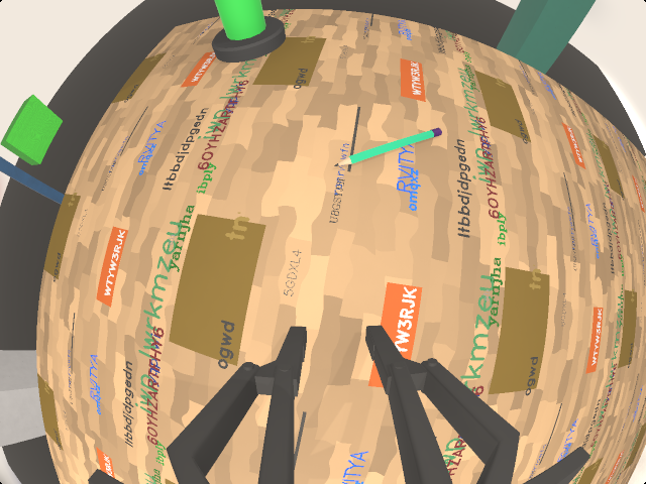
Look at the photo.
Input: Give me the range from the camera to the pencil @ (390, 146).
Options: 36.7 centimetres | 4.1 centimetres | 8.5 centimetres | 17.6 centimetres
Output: 17.6 centimetres
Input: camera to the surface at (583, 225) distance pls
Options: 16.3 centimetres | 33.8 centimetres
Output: 16.3 centimetres
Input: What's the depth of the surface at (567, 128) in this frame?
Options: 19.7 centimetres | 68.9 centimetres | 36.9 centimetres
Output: 19.7 centimetres
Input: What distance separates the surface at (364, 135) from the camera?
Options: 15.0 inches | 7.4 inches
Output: 7.4 inches
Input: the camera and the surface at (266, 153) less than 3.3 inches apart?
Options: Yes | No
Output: No
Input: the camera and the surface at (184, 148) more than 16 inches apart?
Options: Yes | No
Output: No
